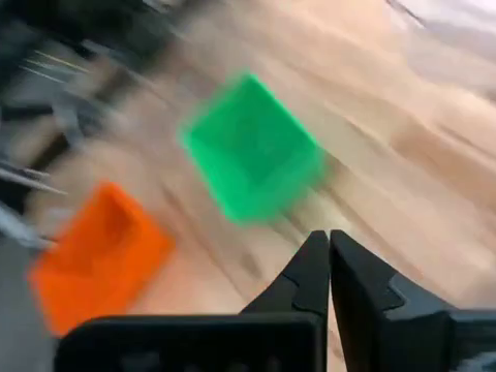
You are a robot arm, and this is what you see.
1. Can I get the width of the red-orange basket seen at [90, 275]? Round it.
16 cm
